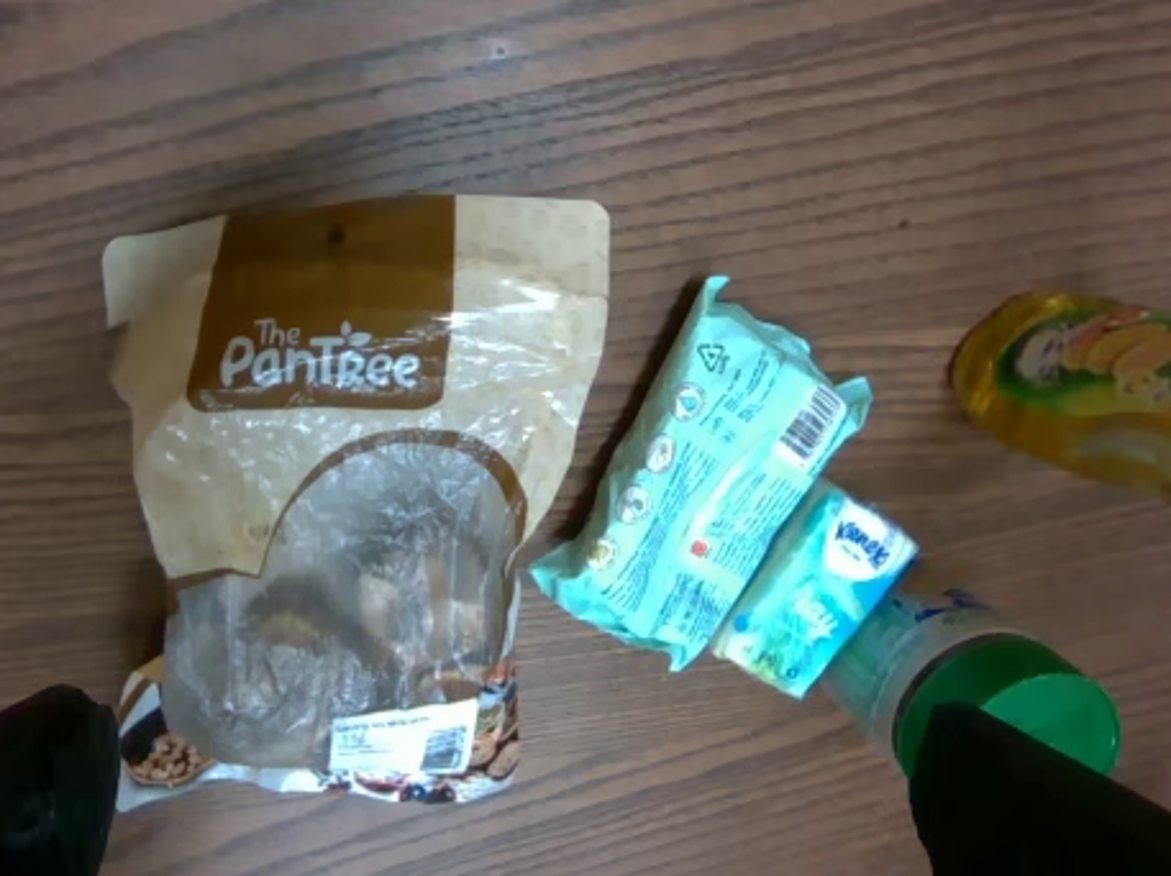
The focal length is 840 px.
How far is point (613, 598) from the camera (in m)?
0.284
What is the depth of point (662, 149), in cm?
27.5
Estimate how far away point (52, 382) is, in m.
0.264
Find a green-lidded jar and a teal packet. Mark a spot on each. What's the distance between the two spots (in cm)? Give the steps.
Green-lidded jar: pixel (933, 654), depth ≈ 28.3 cm
Teal packet: pixel (746, 418), depth ≈ 28.1 cm
Difference in the image plane ≈ 10.3 cm
Depth difference = 28.3 − 28.1 = 0.2 cm
Straight-line distance = √(difference in the image plane² + depth difference²) = √(10.3² + 0.2²) = 10.3 cm
